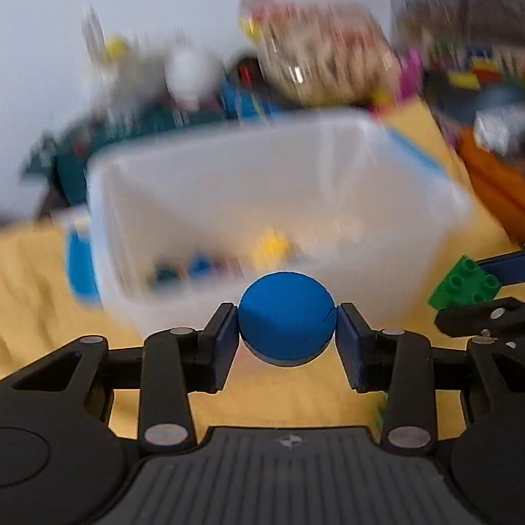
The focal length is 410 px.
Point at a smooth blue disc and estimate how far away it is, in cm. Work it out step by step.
Pixel: (285, 312)
Edge pixels: (286, 272), (286, 365)
Apparent size = 365 - 272 = 93 px
Actual size ≈ 3.5 cm
Distance = focal length · actual size / apparent size = 410 · 3.5 / 93 = 15.4 cm
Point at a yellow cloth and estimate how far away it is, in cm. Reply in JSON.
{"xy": [25, 312], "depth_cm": 32.5}
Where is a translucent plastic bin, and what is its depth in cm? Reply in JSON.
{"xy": [368, 210], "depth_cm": 42.3}
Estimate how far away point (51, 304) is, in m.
0.34
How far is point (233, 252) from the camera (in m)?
0.43
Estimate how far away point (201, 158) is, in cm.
35.8
